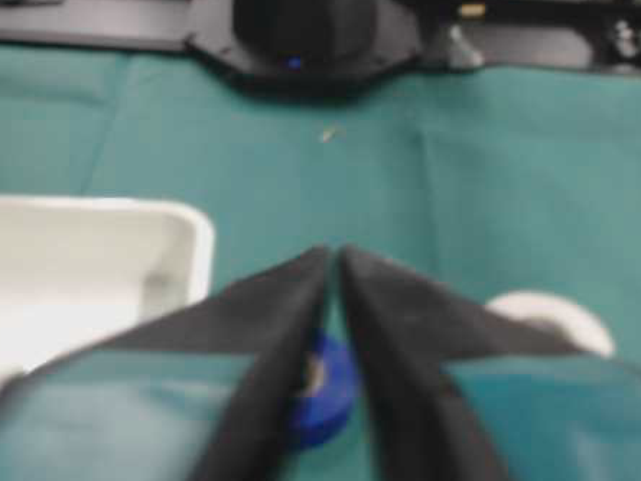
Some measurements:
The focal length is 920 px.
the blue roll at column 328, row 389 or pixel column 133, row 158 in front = the blue roll at column 328, row 389
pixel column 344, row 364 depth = 49.1cm
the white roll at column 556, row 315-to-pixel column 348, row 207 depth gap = 10.7cm
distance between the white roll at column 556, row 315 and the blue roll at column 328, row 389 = 14.9cm
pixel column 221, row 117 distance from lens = 72.6cm
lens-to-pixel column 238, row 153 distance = 68.5cm
